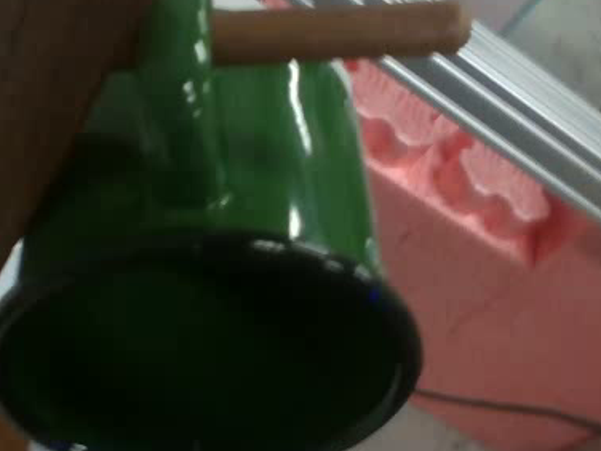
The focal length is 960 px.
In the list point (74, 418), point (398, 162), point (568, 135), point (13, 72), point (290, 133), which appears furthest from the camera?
point (398, 162)

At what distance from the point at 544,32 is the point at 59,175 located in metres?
1.640

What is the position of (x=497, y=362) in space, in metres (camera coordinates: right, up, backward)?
(0.234, -0.163, -1.154)

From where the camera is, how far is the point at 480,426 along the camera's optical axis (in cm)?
126.9

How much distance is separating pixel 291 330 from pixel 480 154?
0.790m

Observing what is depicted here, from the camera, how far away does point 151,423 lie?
0.757 ft

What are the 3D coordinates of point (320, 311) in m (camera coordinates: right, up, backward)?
(0.005, -0.020, -0.227)

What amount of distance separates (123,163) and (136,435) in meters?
0.077

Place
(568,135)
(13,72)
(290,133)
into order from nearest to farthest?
(13,72), (290,133), (568,135)

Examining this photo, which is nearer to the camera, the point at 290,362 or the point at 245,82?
the point at 245,82

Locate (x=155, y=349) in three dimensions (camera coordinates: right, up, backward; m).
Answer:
(-0.036, -0.031, -0.237)

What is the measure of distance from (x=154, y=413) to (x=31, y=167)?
77mm

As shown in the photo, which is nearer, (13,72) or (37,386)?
(13,72)

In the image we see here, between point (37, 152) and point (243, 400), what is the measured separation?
8.7 cm

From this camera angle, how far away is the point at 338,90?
214 millimetres

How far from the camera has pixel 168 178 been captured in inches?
6.79

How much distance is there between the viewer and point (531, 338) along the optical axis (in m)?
1.103

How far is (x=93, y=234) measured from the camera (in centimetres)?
17.6

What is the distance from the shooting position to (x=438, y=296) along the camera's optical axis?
3.593 ft

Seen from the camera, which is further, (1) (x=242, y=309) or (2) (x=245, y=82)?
(1) (x=242, y=309)

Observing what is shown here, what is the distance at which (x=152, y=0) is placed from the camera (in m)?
0.165

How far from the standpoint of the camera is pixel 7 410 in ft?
0.661

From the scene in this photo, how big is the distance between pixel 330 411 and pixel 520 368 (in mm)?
971
